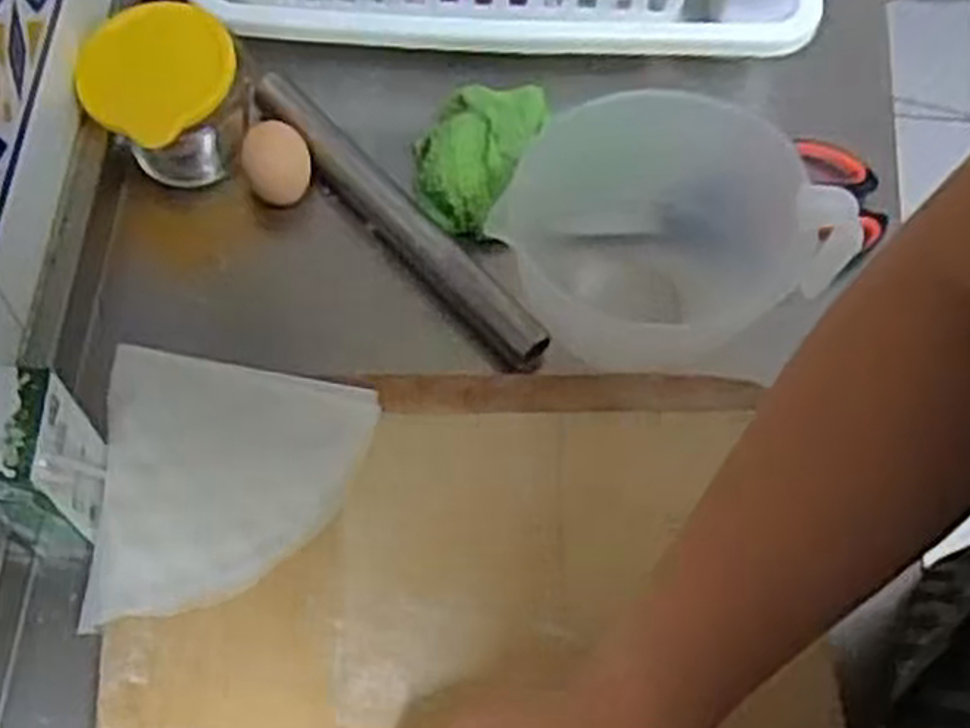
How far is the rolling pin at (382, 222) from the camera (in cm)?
65.8
